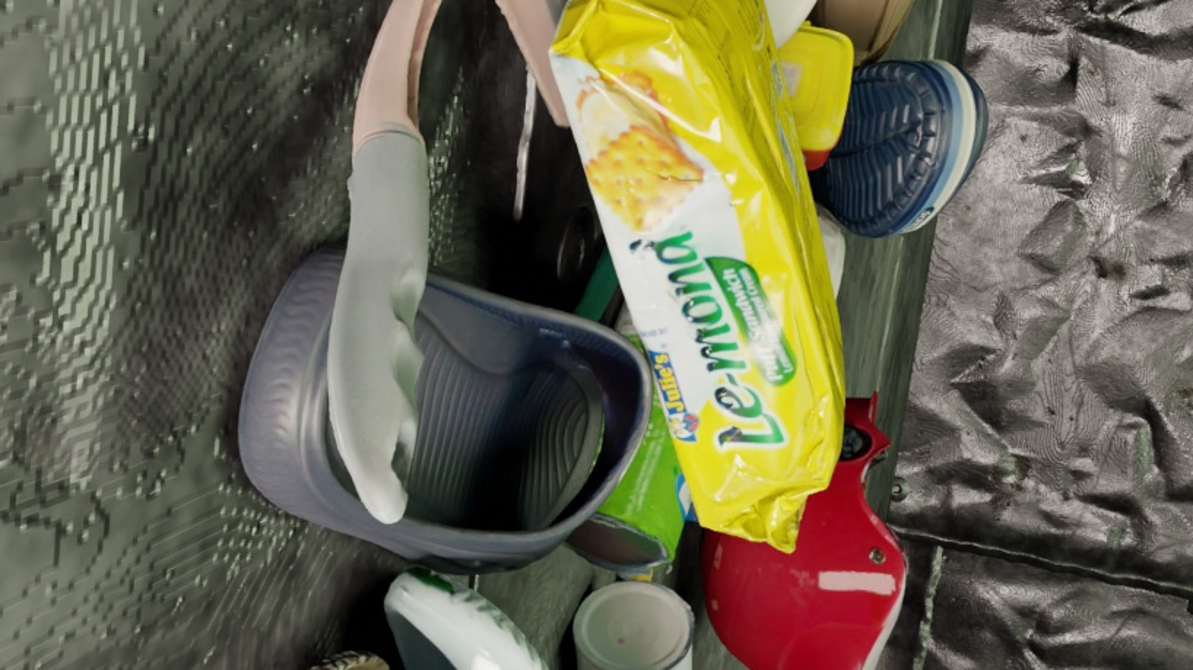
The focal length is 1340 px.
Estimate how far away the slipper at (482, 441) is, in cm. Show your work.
Edge pixels: (247, 365), (623, 477)
True size parallel to the image plane ≈ 14.4 cm
Apparent size = sqrt((623 - 247)^2 + (477 - 365)^2) = 392 px
Depth = focal length * true size / apparent size = 1340 * 14.4 / 392 = 49.2 cm
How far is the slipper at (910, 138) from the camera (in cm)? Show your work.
Edge pixels: (811, 172), (971, 171)
True size parallel to the image plane ≈ 10.2 cm
Apparent size = sqrt((971 - 811)^2 + (172 - 171)^2) = 160 px
Depth = focal length * true size / apparent size = 1340 * 10.2 / 160 = 85.4 cm
